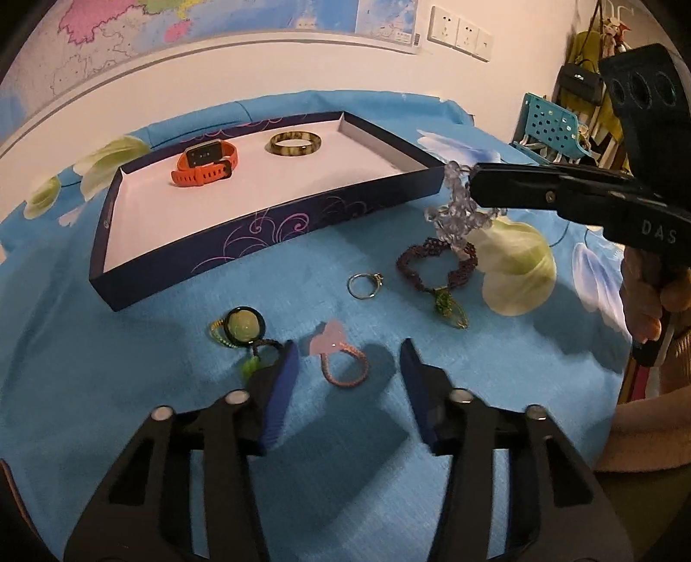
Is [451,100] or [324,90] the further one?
[451,100]

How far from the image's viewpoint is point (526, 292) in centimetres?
17.0

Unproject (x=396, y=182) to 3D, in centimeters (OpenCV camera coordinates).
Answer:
(3.9, -7.6, 19.8)

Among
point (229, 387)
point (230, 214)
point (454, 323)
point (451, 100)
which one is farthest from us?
point (451, 100)

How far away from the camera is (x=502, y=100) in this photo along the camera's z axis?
594 millimetres

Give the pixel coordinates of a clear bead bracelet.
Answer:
(456, 212)

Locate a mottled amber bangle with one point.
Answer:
[296, 144]

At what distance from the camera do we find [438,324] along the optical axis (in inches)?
5.76

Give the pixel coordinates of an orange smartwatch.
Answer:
(205, 164)

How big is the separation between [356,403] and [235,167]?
0.797 ft

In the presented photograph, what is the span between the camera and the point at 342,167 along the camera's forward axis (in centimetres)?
25.6

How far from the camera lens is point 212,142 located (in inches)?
9.09

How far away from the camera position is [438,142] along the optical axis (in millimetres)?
352

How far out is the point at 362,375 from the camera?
4.85 inches

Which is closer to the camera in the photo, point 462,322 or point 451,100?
point 462,322

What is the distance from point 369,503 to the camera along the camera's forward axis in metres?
0.082

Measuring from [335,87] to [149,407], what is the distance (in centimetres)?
48.1

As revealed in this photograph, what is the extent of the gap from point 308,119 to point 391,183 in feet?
0.609

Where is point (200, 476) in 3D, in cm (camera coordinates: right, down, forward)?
(-6.5, 8.7, 7.9)

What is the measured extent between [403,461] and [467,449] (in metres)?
0.059
